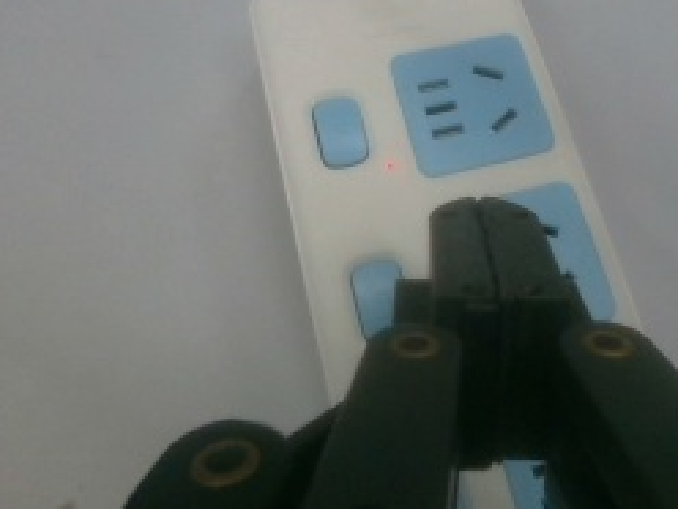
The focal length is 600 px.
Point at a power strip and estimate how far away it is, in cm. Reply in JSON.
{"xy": [416, 113], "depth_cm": 14.5}
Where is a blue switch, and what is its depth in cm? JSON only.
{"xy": [343, 146], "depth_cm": 14.2}
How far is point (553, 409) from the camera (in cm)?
7.5
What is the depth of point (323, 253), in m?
0.134
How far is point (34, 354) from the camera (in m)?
0.151
